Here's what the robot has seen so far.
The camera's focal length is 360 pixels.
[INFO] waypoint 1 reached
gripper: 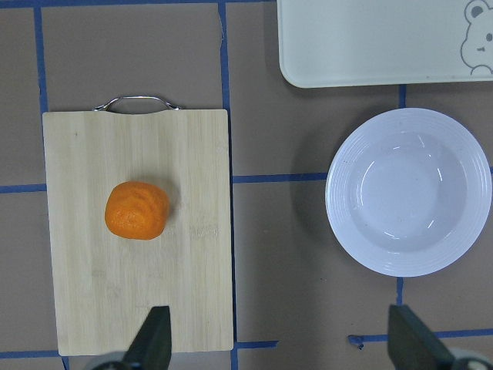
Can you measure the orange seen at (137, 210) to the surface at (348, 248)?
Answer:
About 0.274 metres
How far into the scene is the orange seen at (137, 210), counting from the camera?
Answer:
About 0.424 metres
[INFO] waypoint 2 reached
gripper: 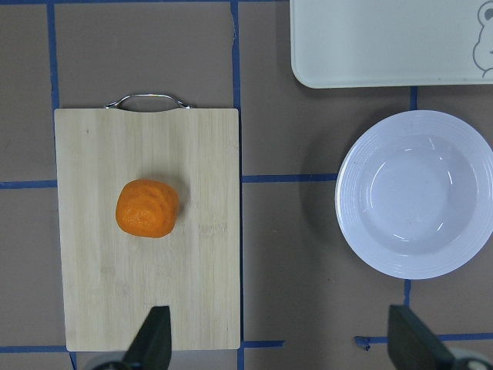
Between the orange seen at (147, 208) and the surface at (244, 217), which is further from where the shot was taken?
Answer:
The surface at (244, 217)
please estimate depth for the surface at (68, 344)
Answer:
About 0.505 metres
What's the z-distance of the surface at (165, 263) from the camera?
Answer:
About 0.498 metres
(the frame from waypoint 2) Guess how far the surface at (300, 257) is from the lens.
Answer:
About 0.515 metres
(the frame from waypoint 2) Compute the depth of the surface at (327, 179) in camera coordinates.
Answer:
About 0.505 metres
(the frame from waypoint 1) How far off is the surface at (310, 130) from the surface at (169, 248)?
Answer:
About 0.252 metres
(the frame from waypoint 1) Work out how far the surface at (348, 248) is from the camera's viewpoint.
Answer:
About 0.479 metres
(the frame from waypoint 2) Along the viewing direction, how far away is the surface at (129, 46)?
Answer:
About 0.477 metres
